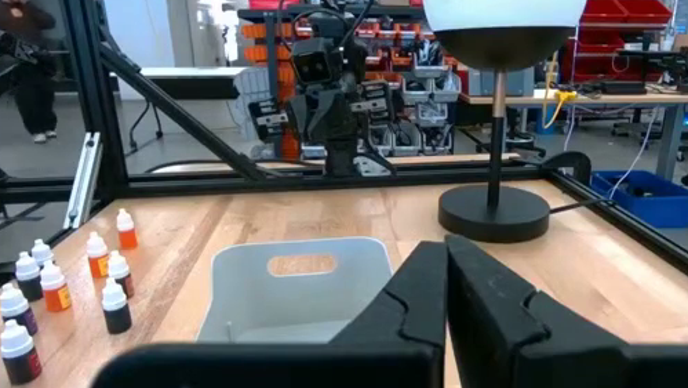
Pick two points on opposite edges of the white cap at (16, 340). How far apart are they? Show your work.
Actual size ≈ 2.5 cm
Endpoints: (16, 321), (16, 356)
Apparent size = 356 − 321 = 35 px
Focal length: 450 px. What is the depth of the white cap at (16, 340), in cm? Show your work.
Distance from the camera = focal length × actual size / apparent size = 450 × 2.5 / 35 = 32.1 cm
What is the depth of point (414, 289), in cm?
7.5
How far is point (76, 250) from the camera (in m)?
0.530
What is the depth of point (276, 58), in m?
2.436
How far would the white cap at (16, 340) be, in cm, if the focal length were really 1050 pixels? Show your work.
Distance from the camera = focal length × actual size / apparent size = 1050 × 2.5 / 35 = 75.0 cm
